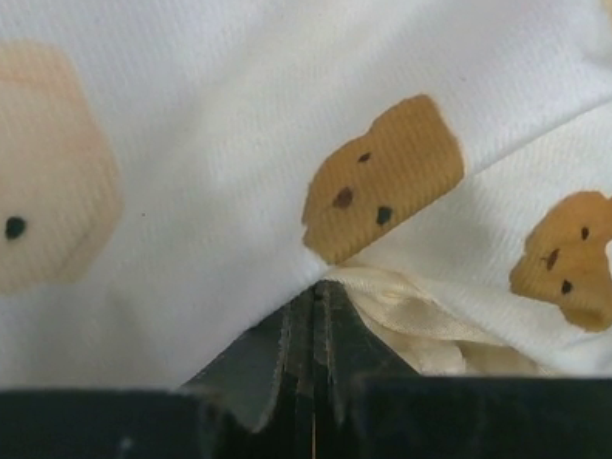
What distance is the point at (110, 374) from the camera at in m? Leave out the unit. 0.126
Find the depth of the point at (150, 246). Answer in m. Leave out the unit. 0.124
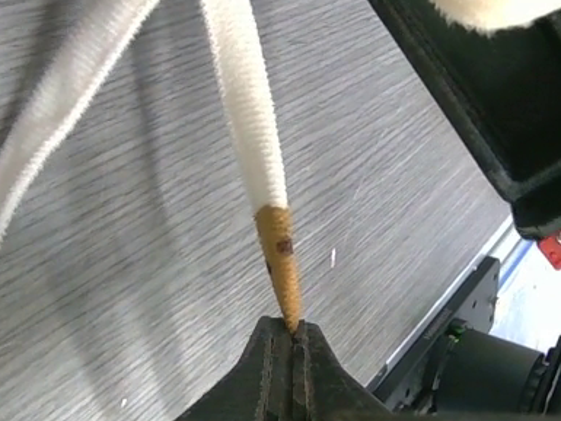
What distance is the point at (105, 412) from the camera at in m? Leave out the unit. 0.163
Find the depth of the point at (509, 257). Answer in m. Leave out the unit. 0.481
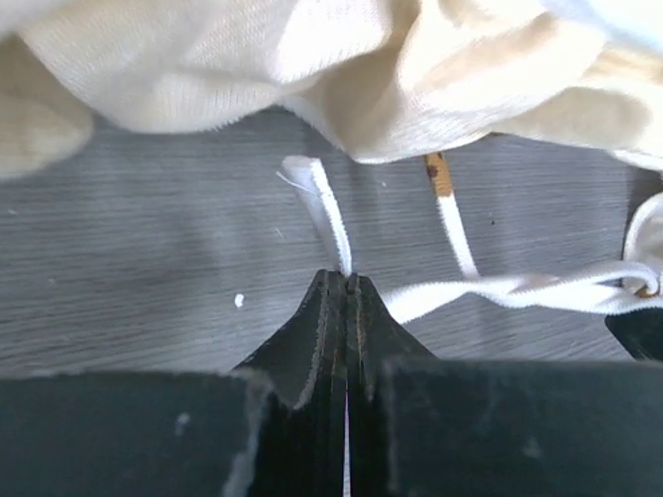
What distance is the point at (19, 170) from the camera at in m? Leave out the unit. 0.084
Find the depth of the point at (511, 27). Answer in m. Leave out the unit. 0.099
